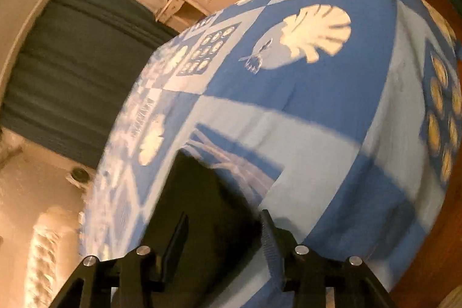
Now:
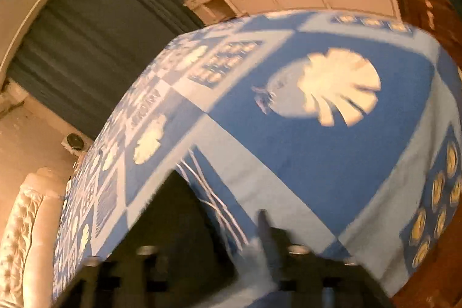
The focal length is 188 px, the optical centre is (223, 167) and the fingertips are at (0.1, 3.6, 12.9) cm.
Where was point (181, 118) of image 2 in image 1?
[179, 108]
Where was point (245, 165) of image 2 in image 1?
[251, 116]
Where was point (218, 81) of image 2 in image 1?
[206, 66]
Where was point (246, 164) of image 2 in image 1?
[252, 115]
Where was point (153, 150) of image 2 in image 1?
[157, 146]
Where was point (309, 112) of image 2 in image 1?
[295, 57]
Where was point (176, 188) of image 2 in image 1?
[184, 167]
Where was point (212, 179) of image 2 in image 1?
[222, 142]
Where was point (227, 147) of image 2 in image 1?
[229, 110]
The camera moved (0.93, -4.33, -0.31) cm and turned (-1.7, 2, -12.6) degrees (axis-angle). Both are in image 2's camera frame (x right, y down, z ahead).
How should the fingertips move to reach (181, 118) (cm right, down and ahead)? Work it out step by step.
Same point in image 1: (179, 108)
Lens distortion: too large to triangulate
Estimated depth ≈ 29.7 cm
Right of the camera ≈ -6.9 cm
Down from the camera ≈ -8.1 cm
Offset = (right, down, depth) - fingertips = (-6.9, -8.1, 29.7) - (0.1, 3.6, 12.9) = (-7.0, -11.7, 16.8) cm
Is that point where the fingertips would close? no
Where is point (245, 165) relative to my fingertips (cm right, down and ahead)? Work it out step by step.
Same point in image 1: (251, 116)
Lens distortion: small
Corrected for the turn = (251, 116) rotated by (1.7, -2, 12.6) degrees = (256, 117)
Parallax in y = 117 - 165 = -48 px
Pixels from centre = 117 - 167 = -50 px
Depth = (focal length × move down - pixels from centre × move ahead) / parallax = (188 × (-4.33) - (-50) × (-0.31)) / (-48) = (-814.04 - 15.5) / (-48) = -829.54 / (-48) = 17.3 cm
Right of the camera = (x - centre x) × depth / focal length = (245 - 223) × 17.3 / 188 = 2.0 cm
Down from the camera = (y - centre y) × depth / focal length = (165 - 167) × 17.3 / 188 = -0.2 cm
Offset = (right, down, depth) - fingertips = (2.0, -0.2, 17.3) - (0.1, 3.6, 12.9) = (1.9, -3.8, 4.4) cm
Is that point where the fingertips would close? no
